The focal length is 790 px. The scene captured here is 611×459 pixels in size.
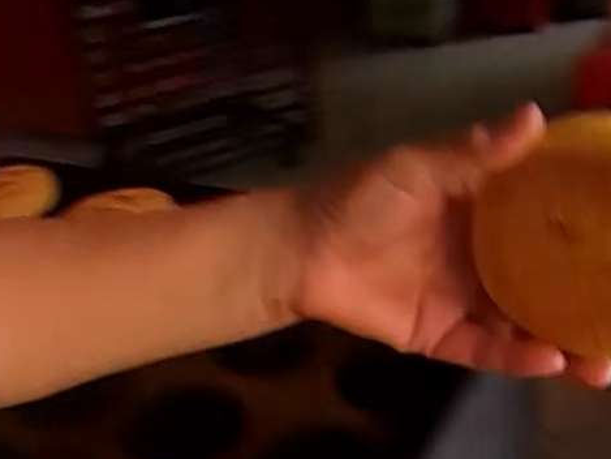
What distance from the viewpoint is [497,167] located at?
31.5 centimetres

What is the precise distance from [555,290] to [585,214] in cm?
3.9

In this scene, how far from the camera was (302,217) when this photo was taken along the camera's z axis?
0.342m

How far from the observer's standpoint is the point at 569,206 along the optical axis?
0.986ft

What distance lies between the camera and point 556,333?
0.329m

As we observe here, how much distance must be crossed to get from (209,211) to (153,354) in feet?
0.235

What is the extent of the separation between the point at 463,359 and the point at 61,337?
18.0 cm

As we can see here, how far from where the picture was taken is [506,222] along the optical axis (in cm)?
33.0

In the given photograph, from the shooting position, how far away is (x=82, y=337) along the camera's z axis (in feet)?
1.160

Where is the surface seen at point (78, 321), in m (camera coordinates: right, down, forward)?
(-0.100, 0.041, 0.350)

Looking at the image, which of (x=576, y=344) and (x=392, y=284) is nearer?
(x=576, y=344)

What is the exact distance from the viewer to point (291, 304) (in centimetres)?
35.2

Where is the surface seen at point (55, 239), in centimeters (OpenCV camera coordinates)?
(-10.9, 0.4, 34.7)

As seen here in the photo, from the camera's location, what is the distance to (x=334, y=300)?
34.8 cm

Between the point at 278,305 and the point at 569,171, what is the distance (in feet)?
0.450

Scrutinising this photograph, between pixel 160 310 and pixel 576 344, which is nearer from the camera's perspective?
pixel 576 344

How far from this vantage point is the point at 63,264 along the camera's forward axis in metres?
0.337

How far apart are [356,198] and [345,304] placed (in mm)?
50

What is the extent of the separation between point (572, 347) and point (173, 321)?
0.570 feet

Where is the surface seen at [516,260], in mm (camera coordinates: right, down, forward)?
(90, 13, 333)
